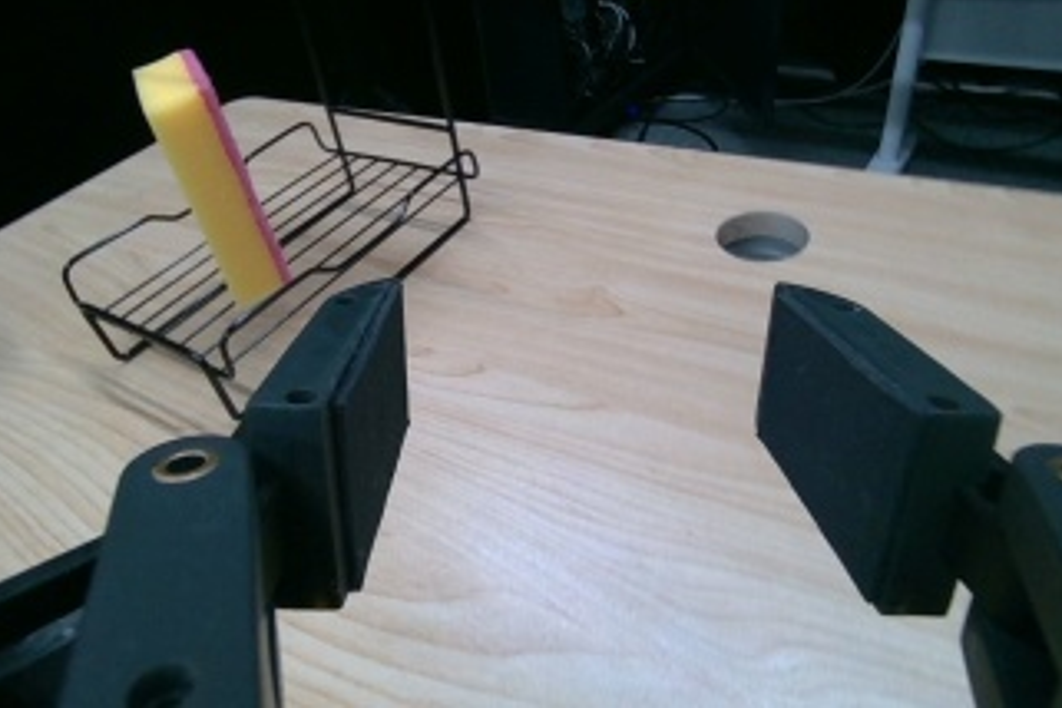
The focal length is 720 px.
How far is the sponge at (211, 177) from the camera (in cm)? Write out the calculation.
Real span ≈ 2.8 cm
Endpoints: (185, 190), (242, 163)
Apparent span = sqrt((242 - 185)^2 + (190 - 163)^2) = 63 px
Depth = focal length * real span / apparent span = 720 * 2.8 / 63 = 32.0 cm
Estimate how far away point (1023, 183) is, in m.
1.503
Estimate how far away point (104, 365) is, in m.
0.406
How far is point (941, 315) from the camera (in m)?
0.333
